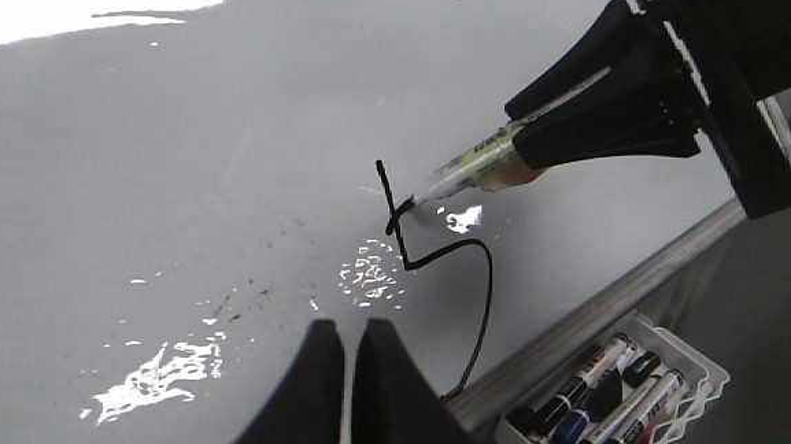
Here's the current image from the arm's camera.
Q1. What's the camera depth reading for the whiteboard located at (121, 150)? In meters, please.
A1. about 0.273 m

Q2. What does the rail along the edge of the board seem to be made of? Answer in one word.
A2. metal

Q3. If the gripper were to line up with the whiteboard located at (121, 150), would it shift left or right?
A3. left

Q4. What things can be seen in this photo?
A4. A shiny whiteboard with a black line drawn on it, a black robot gripper holding a marker, a metal rail, a basket of markers, and dark gripper fingers at the bottom edge.

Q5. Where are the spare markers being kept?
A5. in the white plastic basket

